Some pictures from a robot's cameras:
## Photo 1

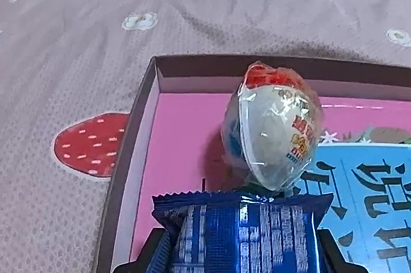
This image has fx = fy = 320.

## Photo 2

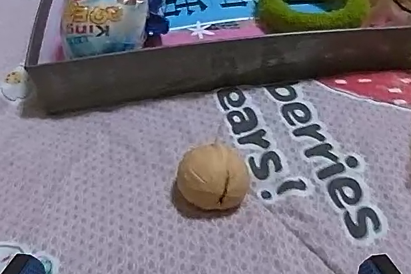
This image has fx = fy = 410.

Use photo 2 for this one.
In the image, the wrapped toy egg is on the left.
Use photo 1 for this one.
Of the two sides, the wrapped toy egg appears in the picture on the right.
